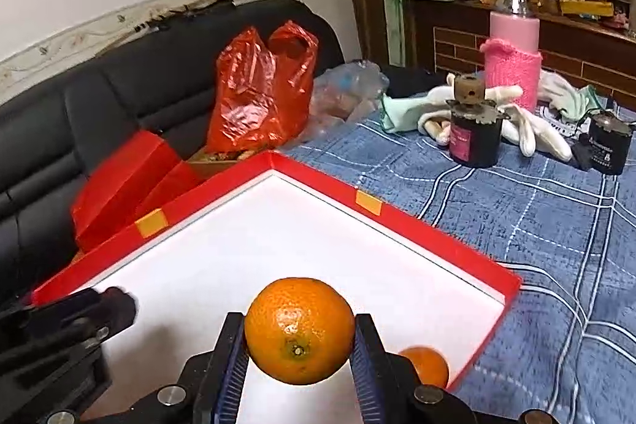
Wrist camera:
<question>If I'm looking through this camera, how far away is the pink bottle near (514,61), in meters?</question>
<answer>That's 0.379 m.</answer>
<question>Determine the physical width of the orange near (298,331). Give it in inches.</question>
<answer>1.3 in wide.</answer>
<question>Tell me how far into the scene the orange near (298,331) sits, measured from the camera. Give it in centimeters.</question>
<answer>Close to 10.2 cm.</answer>
